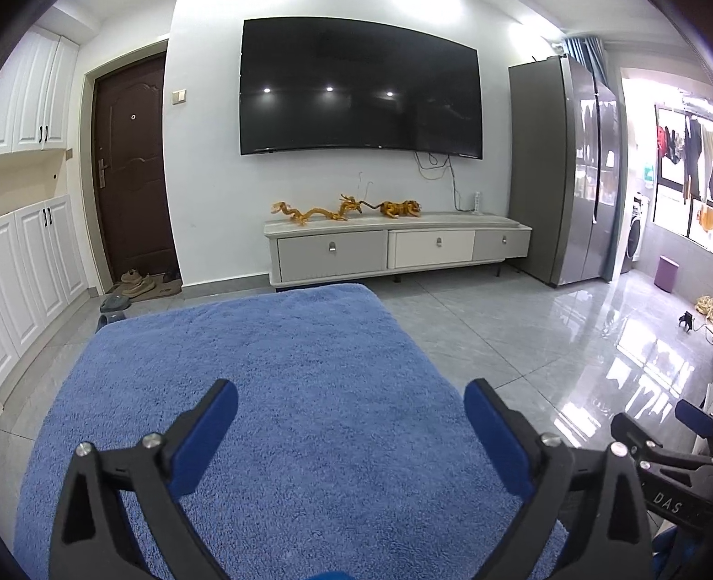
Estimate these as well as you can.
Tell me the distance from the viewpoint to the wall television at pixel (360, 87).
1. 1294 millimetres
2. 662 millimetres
1.
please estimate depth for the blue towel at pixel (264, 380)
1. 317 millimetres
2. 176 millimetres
1.
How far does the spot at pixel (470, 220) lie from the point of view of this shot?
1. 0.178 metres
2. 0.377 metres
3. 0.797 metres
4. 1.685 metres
4.
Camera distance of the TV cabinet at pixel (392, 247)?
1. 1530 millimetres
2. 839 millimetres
1.
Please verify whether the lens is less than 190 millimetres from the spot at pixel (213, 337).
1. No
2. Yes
1.
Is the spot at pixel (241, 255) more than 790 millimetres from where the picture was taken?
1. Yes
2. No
1.
